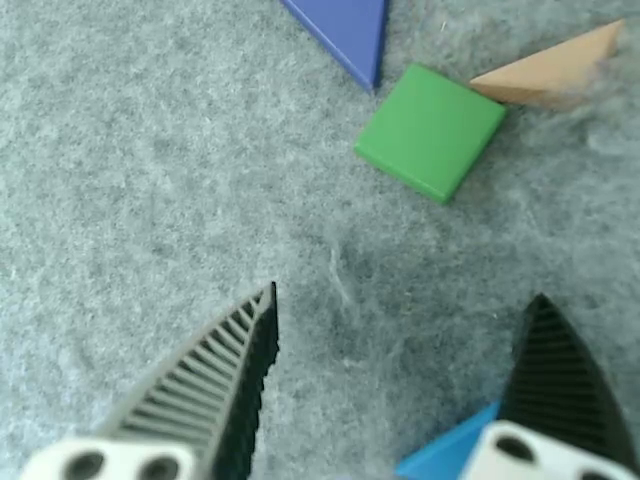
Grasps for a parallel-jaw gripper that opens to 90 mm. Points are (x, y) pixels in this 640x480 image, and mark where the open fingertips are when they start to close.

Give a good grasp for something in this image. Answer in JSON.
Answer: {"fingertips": [[422, 233], [514, 28]]}

